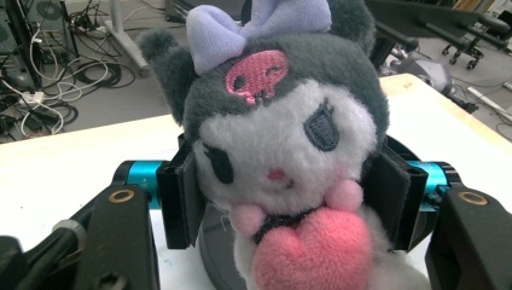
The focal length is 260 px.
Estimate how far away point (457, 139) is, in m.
0.463
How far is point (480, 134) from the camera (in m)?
0.497
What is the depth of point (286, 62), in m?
0.075
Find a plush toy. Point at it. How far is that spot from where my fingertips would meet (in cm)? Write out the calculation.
Where the fingertips would meet: at (279, 149), depth ≈ 11.2 cm
Plush toy: at (275, 99), depth ≈ 7.3 cm
Forward = object depth - fingertip depth = 7.3 - 11.2 = -3.9 cm
Right of the fingertips ≈ -0.4 cm
Down from the fingertips ≈ -1.5 cm
Straight-line distance = √(forward² + right² + down²) = √((-3.9)² + (-0.4)² + (-1.5)²) = 4.2 cm
